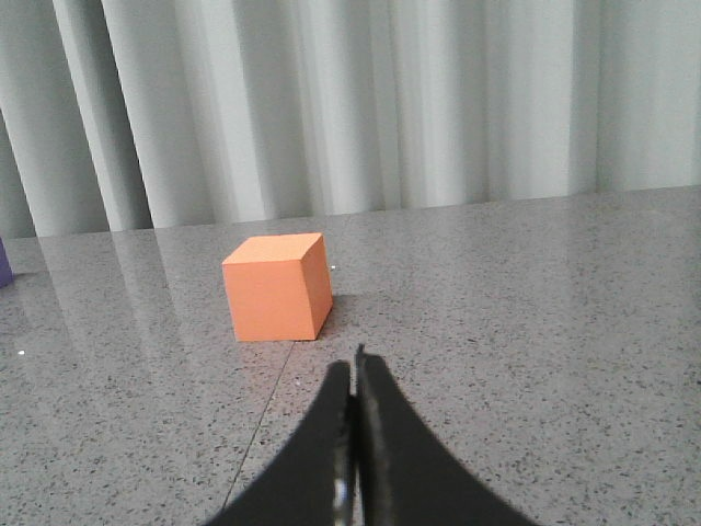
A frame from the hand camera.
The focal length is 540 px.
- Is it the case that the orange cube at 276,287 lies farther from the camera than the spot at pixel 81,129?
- nope
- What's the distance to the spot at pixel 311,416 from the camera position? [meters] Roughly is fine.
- 0.09m
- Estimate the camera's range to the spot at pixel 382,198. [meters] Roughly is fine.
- 0.72m
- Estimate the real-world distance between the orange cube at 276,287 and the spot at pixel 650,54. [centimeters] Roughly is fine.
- 53cm
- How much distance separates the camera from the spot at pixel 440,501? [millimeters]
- 65mm
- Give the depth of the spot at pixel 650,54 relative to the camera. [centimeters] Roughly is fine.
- 63cm
